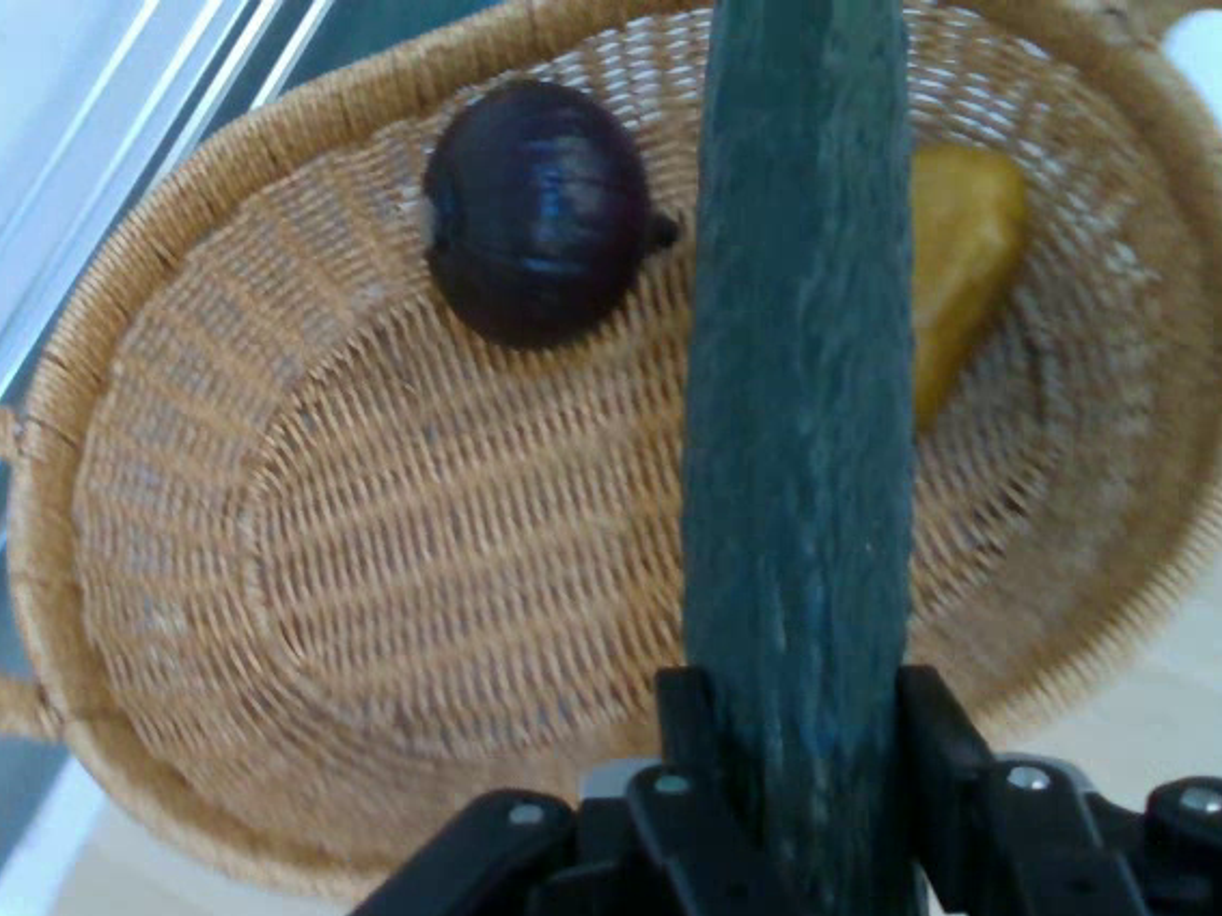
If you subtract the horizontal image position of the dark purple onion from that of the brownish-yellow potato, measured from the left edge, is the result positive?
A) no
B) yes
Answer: B)
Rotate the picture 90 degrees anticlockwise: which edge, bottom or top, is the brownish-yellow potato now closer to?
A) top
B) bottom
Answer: A)
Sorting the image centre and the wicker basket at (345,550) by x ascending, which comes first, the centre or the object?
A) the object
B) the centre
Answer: A)
